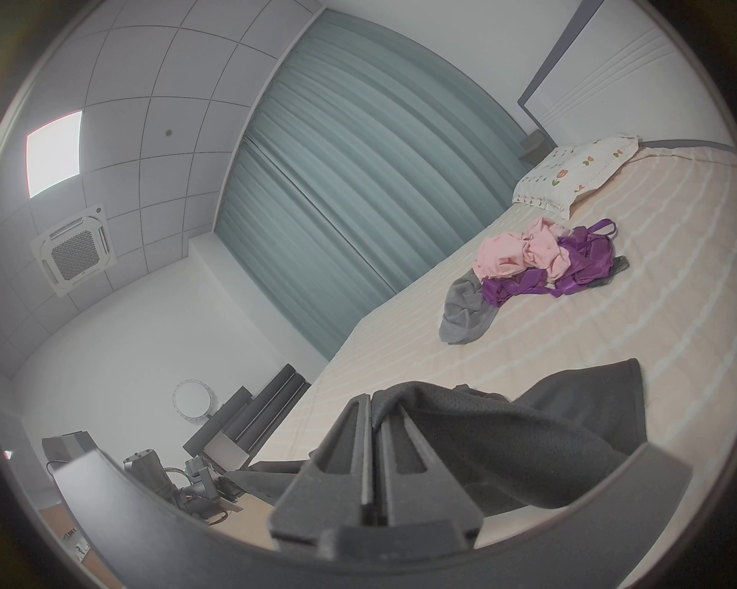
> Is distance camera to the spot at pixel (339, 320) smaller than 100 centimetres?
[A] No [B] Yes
A
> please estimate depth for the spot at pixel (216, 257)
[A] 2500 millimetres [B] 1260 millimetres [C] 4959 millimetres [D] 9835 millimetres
A
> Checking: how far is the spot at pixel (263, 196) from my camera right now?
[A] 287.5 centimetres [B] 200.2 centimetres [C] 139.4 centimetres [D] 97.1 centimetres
B
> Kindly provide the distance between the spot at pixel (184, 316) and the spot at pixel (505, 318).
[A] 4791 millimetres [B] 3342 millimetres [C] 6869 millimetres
B
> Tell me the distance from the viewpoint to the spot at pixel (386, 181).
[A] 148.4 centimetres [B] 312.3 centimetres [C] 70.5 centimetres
A
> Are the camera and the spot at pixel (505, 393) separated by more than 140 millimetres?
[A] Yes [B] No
A
